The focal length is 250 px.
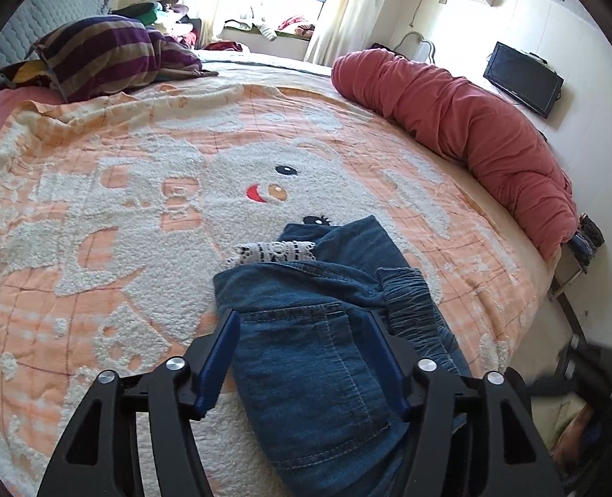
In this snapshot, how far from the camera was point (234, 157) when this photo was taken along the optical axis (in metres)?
0.344

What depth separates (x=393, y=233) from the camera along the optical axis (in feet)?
1.045

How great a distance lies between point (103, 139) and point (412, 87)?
0.819 m

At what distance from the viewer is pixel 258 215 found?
0.271 meters

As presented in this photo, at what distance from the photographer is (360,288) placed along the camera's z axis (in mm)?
178

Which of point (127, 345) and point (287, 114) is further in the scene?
point (287, 114)

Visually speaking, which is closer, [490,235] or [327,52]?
[490,235]

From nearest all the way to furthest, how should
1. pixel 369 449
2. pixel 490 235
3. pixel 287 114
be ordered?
1. pixel 369 449
2. pixel 490 235
3. pixel 287 114

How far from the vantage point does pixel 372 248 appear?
241 mm

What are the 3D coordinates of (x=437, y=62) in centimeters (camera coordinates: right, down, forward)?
(154.1, -217.3, 201.3)

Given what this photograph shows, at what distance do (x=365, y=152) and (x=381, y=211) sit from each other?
207 mm

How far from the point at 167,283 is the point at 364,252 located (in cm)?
18.0

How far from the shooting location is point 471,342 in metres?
0.221

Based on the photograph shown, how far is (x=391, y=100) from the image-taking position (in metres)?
0.692

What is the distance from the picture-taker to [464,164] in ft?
2.293

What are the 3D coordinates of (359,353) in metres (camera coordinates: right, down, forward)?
(0.033, 0.065, 0.144)

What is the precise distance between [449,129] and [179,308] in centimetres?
80.8

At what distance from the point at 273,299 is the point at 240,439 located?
9.9 cm

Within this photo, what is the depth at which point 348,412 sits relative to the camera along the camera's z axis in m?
0.117

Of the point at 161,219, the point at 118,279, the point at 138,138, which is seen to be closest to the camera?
the point at 118,279

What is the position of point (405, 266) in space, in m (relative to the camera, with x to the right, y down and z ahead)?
(0.101, 0.017, 0.240)

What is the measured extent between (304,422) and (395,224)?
11.52 inches

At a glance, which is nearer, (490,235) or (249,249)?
(249,249)
